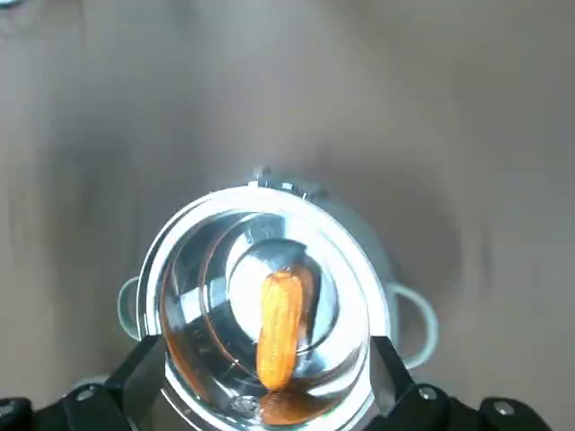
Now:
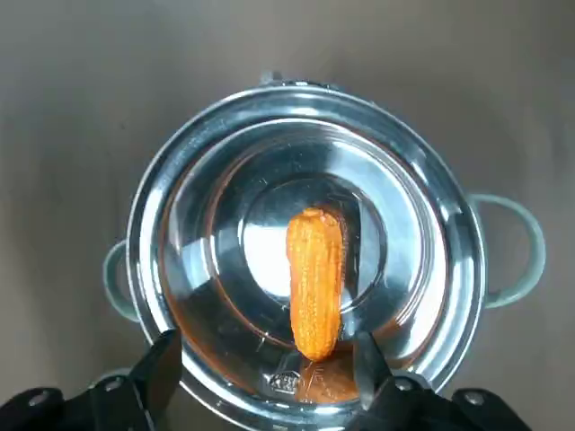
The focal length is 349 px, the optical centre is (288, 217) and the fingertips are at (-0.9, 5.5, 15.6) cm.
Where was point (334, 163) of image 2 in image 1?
[306, 237]
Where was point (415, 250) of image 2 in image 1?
[359, 316]
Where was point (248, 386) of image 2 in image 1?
[212, 401]
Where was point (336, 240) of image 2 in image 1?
[297, 299]
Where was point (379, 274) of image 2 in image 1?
[331, 328]
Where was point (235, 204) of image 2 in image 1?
[226, 257]
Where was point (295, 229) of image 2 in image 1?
[267, 286]
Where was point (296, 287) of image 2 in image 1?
[263, 331]
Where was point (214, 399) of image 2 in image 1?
[184, 407]
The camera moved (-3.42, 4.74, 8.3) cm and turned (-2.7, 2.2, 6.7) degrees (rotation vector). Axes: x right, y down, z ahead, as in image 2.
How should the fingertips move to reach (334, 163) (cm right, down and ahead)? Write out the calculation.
In image 1: (306, 237)
Lens distortion: small
With the camera's turn undone = (306, 237) rotated by (2.7, -2.2, -6.7) degrees = (294, 219)
Disparity in y = 219 - 163 = 56 px
Pixels from centre = 219 - 217 = 2 px
Depth = (focal length · move down - pixels from centre · move ahead) / disparity = (349 · 4.74 - 2 · 8.3) / 56 = (1654.26 - 16.6) / 56 = 1637.66 / 56 = 29.2 cm
Right of the camera = (x - centre x) · depth / focal length = (334 - 288) · 29.2 / 349 = 3.8 cm
Down from the camera = (y - centre y) · depth / focal length = (163 - 217) · 29.2 / 349 = -4.5 cm
Offset = (right, down, depth) - fingertips = (3.8, -4.5, 29.2) - (-0.9, 5.5, 15.6) = (4.7, -10.0, 13.6) cm
Between the fingers? no
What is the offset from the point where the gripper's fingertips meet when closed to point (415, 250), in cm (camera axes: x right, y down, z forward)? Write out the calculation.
In image 1: (359, 316)
Lens distortion: small
With the camera's turn undone = (359, 316) rotated by (2.7, -2.2, -6.7) degrees = (354, 290)
Disparity in x = 354 - 415 = -61 px
Pixels from centre = 354 - 288 = 66 px
Depth = (focal length · move right - pixels from centre · move ahead) / disparity = (349 · (-3.42) - 66 · 8.3) / (-61) = (-1193.58 - 547.8) / (-61) = -1741.38 / (-61) = 28.5 cm
Right of the camera = (x - centre x) · depth / focal length = (415 - 288) · 28.5 / 349 = 10.4 cm
Down from the camera = (y - centre y) · depth / focal length = (250 - 217) · 28.5 / 349 = 2.7 cm
Offset = (right, down, depth) - fingertips = (10.4, 2.7, 28.5) - (-0.9, 5.5, 15.6) = (11.3, -2.8, 12.9) cm
Between the fingers? no
